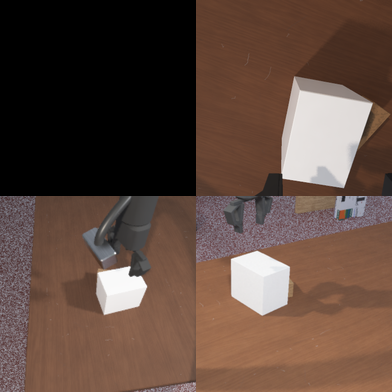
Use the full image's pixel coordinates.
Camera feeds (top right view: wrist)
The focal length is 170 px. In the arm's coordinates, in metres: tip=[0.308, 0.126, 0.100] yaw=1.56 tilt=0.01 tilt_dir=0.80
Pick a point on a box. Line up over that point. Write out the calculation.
Box: pixel (322, 132)
Going straight down, the gripper lands at: (311, 127)
Error right in the picture ~ 0.011 m
Error up in the picture ~ -0.006 m
Picture right, in the arm's axes = (cos(yaw), sin(yaw)) = (cos(1.56), sin(1.56)) = (0.011, 1.000)
Picture up, in the arm's axes = (-sin(yaw), cos(yaw)) = (-1.000, 0.011)
Move = error right * picture right + error up * picture up = 0.011 * (0.011, 1.000) + (-0.006) * (-1.000, 0.011) = (0.006, 0.011) m
Goal = tip + move = (0.308, 0.126) + (0.006, 0.011) = (0.314, 0.137) m
Distance to move = sqrt(0.006**2 + 0.011**2) = 0.013 m
Already lined up (within 0.02 m)? 0.013 < 0.02, so yes
